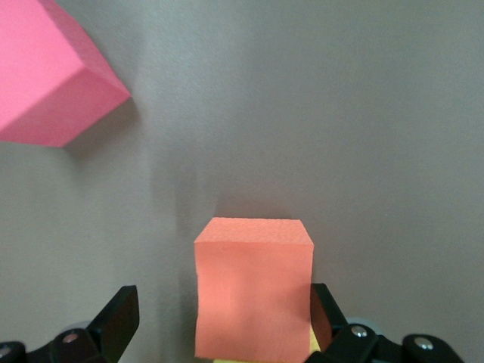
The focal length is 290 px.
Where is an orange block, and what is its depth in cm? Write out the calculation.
Pixel: (254, 262)
Endpoints: (198, 289), (309, 291)
Span in pixels = sqrt((309 - 198)^2 + (291 - 289)^2) = 111 px
True span: about 5.4 cm
Distance = focal length * true span / span in pixels = 290 * 5.4 / 111 = 14.1 cm
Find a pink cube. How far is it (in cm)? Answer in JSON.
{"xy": [59, 86], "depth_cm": 14.2}
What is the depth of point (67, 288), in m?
0.205
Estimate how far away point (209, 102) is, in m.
0.199
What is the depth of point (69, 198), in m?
0.203
